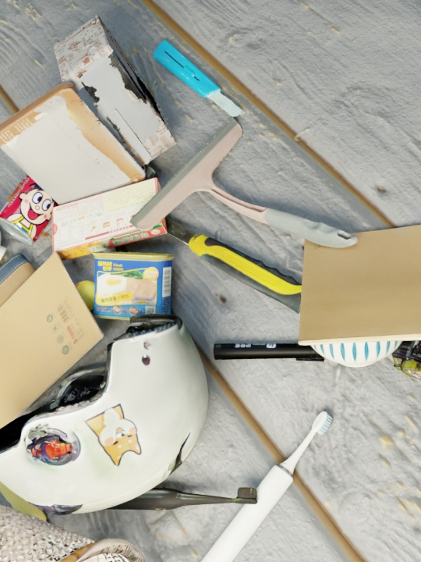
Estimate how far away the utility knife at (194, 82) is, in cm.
105.9
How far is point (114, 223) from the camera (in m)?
0.948
